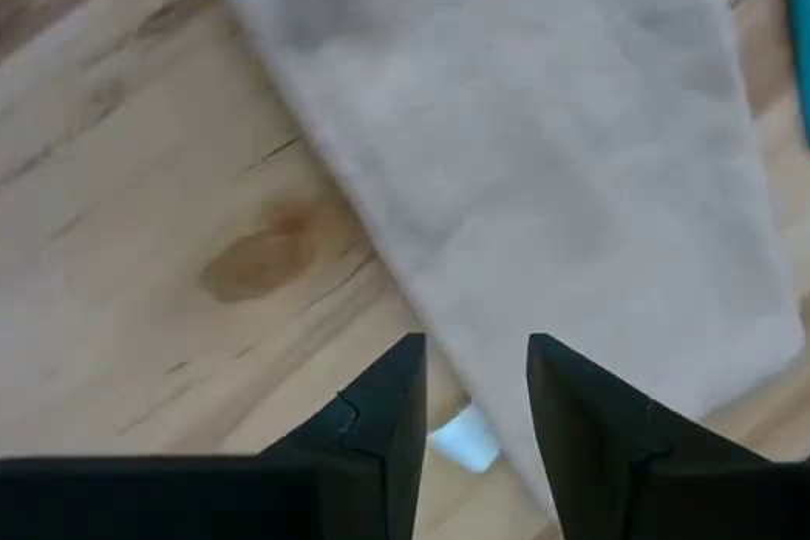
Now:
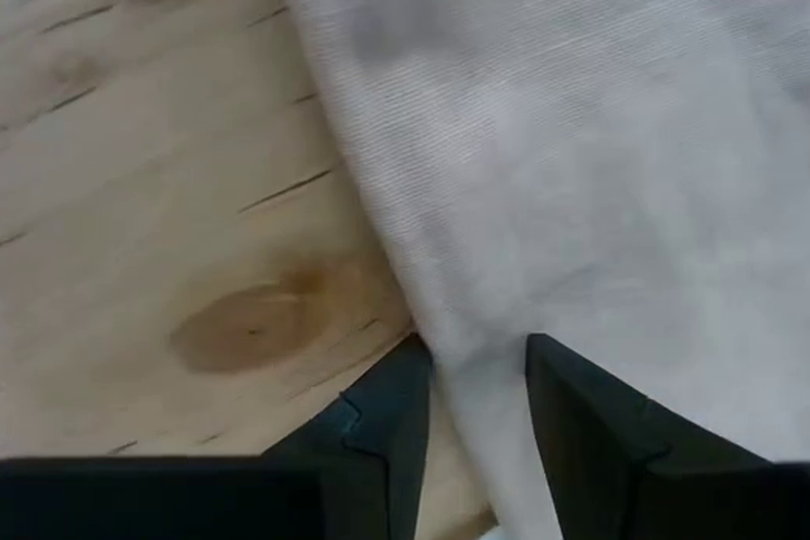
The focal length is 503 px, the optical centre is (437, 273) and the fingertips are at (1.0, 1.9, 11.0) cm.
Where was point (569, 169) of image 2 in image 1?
[475, 112]
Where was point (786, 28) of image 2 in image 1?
out of view
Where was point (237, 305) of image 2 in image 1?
[244, 248]
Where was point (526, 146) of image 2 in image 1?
[432, 96]
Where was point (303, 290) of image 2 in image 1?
[292, 230]
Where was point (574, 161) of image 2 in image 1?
[473, 104]
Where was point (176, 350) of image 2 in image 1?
[205, 287]
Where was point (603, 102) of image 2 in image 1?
[489, 54]
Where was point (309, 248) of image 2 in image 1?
[291, 198]
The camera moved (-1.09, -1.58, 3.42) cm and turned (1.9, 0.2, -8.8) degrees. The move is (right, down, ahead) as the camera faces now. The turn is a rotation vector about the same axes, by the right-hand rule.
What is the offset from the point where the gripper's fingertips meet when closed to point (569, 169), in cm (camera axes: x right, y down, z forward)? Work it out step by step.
Same point in image 1: (475, 112)
Lens distortion: small
Corrected for the turn = (475, 112) rotated by (-1.9, -0.2, 8.8) degrees = (496, 138)
Shift in x = 496 - 569 = -73 px
Pixels from centre = 496 - 437 = 59 px
Depth = (focal length × move right - pixels from centre × move ahead) / shift = (503 × (-1.09) - 59 × 3.42) / (-73) = (-548.27 - 201.78) / (-73) = -750.05 / (-73) = 10.3 cm
Right of the camera = (x - centre x) × depth / focal length = (569 - 437) × 10.3 / 503 = 2.7 cm
Down from the camera = (y - centre y) × depth / focal length = (169 - 273) × 10.3 / 503 = -2.1 cm
Offset = (right, down, depth) - fingertips = (2.7, -2.1, 10.3) - (1.0, 1.9, 11.0) = (1.7, -4.0, -0.7) cm
Between the fingers? no
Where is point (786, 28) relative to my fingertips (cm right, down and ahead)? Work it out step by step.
Same point in image 1: out of view, so can't triangulate
Depth ≈ 11.1 cm
Right of the camera = (x - centre x) × depth / focal length = (786 - 437) × 11.1 / 503 = 7.7 cm
Down from the camera = (y - centre y) × depth / focal length = (28 - 273) × 11.1 / 503 = -5.4 cm
Offset = (right, down, depth) - fingertips = (7.7, -5.4, 11.1) - (1.0, 1.9, 11.0) = (6.7, -7.3, 0.1) cm
Between the fingers? no
